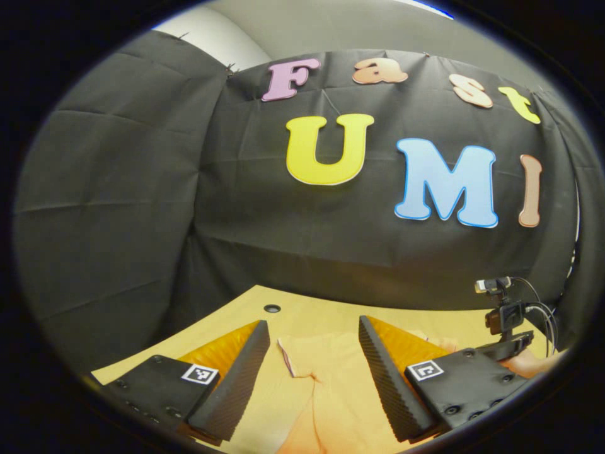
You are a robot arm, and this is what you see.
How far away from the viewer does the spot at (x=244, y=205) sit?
Depth: 87.2 centimeters.
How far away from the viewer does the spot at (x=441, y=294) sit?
Depth: 58.8 centimeters.
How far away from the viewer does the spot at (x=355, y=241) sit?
Depth: 70.0 centimeters.
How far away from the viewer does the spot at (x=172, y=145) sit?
Depth: 84.7 centimeters.
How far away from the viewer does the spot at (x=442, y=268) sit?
Depth: 58.6 centimeters.
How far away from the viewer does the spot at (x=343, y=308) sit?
Depth: 67.6 centimeters.
